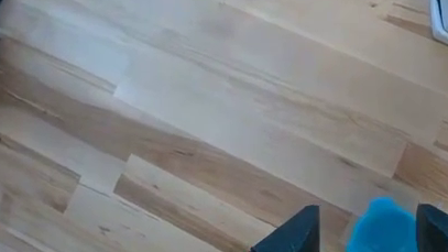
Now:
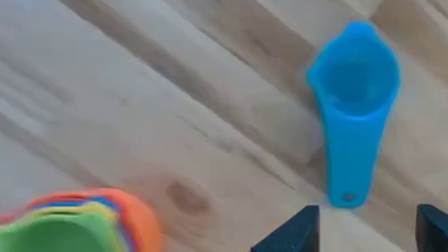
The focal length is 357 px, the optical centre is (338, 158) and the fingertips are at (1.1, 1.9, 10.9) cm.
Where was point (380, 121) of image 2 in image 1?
out of view
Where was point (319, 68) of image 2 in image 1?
[356, 239]
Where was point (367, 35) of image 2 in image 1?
[388, 210]
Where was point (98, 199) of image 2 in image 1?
out of view
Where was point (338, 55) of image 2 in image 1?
[368, 226]
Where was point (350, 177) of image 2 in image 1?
out of view
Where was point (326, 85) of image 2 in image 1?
out of view
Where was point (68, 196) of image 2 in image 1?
out of view
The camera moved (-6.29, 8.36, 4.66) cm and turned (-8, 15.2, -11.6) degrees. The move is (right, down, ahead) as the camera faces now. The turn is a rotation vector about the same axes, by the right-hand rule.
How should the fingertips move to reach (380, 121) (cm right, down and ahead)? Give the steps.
Match in image 1: out of view, so can't triangulate
Depth ~ 26.4 cm
Right of the camera = (x - centre x) * depth / focal length = (380 - 338) * 26.4 / 357 = 3.1 cm
Down from the camera = (y - centre y) * depth / focal length = (121 - 158) * 26.4 / 357 = -2.7 cm
Offset = (right, down, depth) - fingertips = (3.1, -2.7, 26.4) - (1.1, 1.9, 10.9) = (2.0, -4.6, 15.5) cm
Between the fingers? no
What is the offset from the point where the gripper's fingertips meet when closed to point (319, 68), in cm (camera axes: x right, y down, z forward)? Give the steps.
Match in image 1: (356, 239)
Lens distortion: small
Without the rotation = (356, 239) rotated by (8, -15.2, 11.6) degrees = (249, 182)
Parallax in y = 182 - 68 = 114 px
Pixels from centre = 182 - 158 = 24 px
Depth = (focal length * move down - pixels from centre * move ahead) / parallax = (357 * 8.36 - 24 * 4.66) / 114 = (2984.52 - 111.84) / 114 = 2872.68 / 114 = 25.2 cm
Right of the camera = (x - centre x) * depth / focal length = (319 - 338) * 25.2 / 357 = -1.3 cm
Down from the camera = (y - centre y) * depth / focal length = (68 - 158) * 25.2 / 357 = -6.4 cm
Offset = (right, down, depth) - fingertips = (-1.3, -6.4, 25.2) - (1.1, 1.9, 10.9) = (-2.4, -8.3, 14.3) cm
Between the fingers? no
